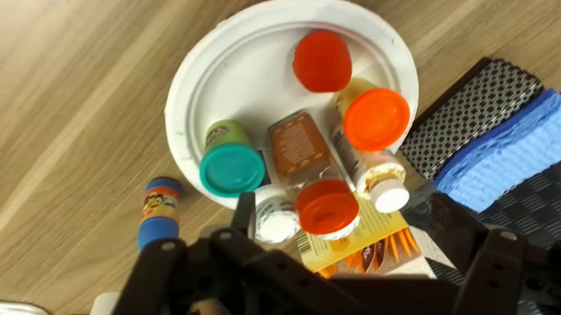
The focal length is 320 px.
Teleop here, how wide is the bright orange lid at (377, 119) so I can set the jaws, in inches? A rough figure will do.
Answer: About 2 in across.
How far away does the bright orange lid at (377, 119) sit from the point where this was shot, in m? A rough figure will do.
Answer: Around 0.24 m.
